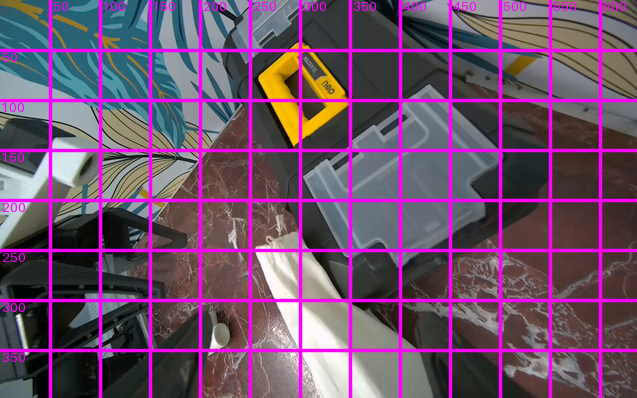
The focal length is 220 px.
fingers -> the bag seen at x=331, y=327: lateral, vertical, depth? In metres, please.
0.012 m to the right, 0.067 m down and 0.044 m forward
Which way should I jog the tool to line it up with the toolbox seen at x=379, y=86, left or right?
right
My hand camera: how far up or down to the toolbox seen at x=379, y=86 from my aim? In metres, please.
0.080 m up
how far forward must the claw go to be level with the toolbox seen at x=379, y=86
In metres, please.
0.164 m
